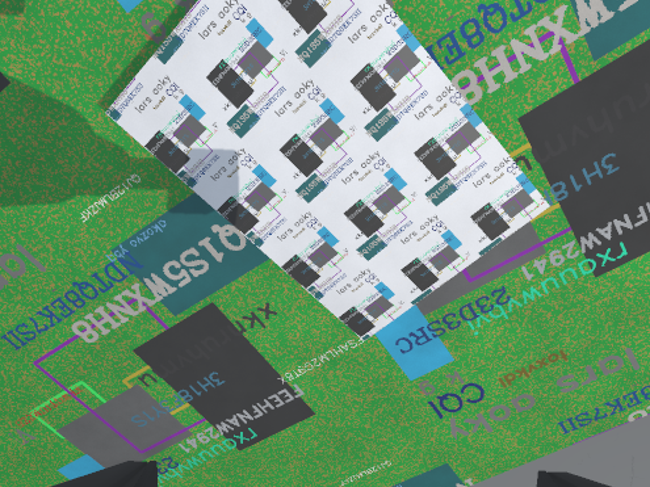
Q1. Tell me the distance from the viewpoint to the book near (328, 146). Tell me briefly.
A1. The depth is 0.296 meters.

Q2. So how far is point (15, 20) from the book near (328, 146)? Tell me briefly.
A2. It's about 0.208 meters.

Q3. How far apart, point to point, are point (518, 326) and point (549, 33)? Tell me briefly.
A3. It's about 0.222 meters.

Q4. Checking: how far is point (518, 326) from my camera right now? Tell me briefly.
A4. It's roughly 0.397 meters from the lens.

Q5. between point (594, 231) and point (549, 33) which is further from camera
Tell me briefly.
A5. The more distant is point (594, 231).

